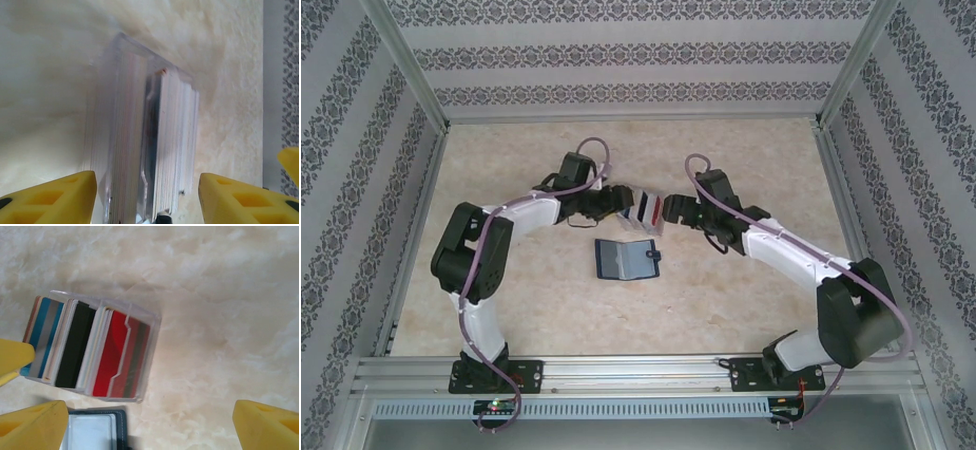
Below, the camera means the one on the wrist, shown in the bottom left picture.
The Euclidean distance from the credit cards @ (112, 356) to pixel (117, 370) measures 1.5 cm.
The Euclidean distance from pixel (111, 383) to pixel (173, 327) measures 9.4 cm.
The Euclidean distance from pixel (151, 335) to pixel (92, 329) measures 7.0 cm.
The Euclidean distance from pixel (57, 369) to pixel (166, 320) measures 12.8 cm.
